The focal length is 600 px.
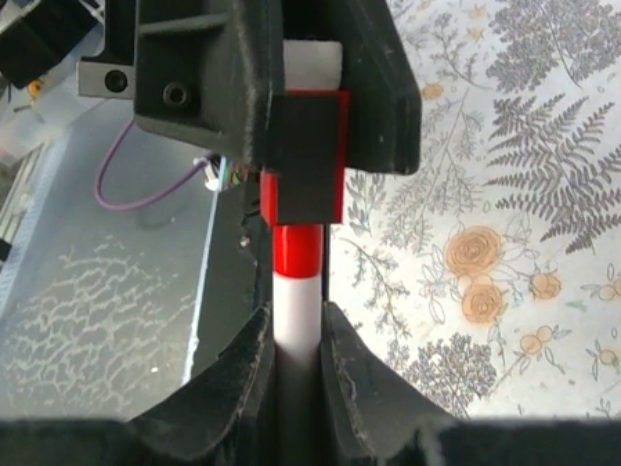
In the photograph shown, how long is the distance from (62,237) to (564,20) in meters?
0.609

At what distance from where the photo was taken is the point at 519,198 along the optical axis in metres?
0.410

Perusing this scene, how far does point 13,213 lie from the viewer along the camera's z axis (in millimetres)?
888

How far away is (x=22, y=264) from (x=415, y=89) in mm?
785

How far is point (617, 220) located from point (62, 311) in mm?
550

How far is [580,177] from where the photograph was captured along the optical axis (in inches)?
15.48

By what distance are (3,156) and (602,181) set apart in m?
0.944

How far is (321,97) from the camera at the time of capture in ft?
0.319

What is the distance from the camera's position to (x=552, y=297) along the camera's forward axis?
358 mm

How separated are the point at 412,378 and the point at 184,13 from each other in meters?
0.292

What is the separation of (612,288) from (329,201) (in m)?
0.295

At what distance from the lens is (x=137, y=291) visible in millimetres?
595

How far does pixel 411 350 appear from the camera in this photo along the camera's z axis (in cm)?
39.2

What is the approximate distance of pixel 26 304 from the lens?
27.78 inches

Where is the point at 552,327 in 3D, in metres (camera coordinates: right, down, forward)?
(0.141, 0.055, 0.349)

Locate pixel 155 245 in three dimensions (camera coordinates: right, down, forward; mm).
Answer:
(-162, 13, 622)

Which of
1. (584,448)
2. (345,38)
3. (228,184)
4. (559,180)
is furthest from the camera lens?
(228,184)

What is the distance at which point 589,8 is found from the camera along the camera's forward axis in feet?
1.544

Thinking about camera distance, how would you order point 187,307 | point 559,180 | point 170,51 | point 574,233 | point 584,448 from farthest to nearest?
point 187,307 > point 559,180 > point 574,233 > point 170,51 > point 584,448

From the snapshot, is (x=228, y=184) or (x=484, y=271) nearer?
(x=484, y=271)

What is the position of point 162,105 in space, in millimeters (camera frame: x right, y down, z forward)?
(-37, -32, 151)

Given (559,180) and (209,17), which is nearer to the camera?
(209,17)
